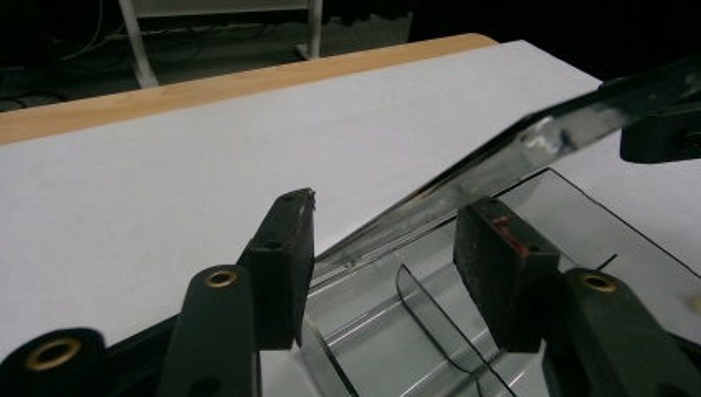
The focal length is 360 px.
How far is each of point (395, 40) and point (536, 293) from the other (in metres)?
2.222

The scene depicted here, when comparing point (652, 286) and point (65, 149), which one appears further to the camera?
point (65, 149)

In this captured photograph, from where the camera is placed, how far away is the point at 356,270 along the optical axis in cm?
18.1

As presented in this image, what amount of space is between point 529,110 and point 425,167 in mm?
168

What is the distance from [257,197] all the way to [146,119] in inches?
4.73

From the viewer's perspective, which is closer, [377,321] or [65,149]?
[377,321]

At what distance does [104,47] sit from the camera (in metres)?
1.548

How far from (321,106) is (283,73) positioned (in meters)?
0.099

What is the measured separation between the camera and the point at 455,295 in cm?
20.5

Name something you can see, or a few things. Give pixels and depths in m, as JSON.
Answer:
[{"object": "dividers", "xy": [430, 330], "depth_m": 0.188}]

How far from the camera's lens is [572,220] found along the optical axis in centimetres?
22.3

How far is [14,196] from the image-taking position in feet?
0.693

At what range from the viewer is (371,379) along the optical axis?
0.167m

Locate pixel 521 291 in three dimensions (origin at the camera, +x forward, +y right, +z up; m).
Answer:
(0.066, 0.032, -0.017)

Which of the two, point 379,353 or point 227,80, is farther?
point 227,80

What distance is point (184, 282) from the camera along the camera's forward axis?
189 mm

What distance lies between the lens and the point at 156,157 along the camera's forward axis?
0.814 ft

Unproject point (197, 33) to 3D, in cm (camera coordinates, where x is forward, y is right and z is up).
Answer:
(176.8, -75.9, 81.7)
